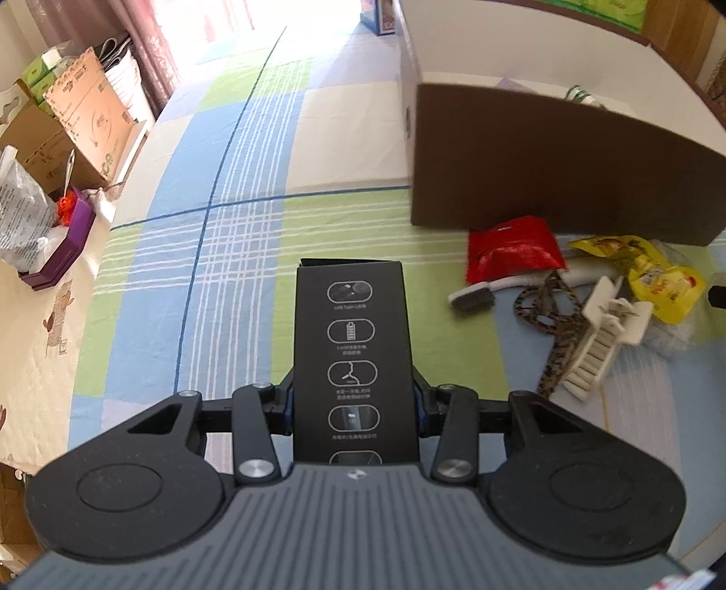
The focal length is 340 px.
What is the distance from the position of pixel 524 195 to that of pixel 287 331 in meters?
0.182

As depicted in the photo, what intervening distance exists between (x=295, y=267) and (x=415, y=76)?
0.498 ft

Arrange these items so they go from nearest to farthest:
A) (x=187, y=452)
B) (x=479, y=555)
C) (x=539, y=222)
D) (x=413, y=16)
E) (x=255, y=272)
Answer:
(x=479, y=555) → (x=187, y=452) → (x=539, y=222) → (x=255, y=272) → (x=413, y=16)

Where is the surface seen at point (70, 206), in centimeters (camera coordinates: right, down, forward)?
(-76.9, -22.3, 64.8)

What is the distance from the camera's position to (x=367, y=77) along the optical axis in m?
0.349

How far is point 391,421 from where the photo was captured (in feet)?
0.352

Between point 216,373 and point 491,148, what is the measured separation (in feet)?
0.726

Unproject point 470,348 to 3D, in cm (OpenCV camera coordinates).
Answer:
(7.2, 3.7, 20.2)

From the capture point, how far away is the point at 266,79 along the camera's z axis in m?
0.372

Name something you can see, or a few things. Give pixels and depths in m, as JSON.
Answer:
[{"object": "black box", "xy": [353, 363], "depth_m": 0.116}]

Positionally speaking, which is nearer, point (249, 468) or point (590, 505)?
point (590, 505)

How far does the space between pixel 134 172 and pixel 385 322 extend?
36.8cm

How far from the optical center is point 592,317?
0.158 m

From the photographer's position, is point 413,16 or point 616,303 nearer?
point 616,303

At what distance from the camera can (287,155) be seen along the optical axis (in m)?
0.296

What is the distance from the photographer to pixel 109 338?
228 mm

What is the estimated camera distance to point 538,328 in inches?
7.71

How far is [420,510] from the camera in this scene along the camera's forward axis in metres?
0.048
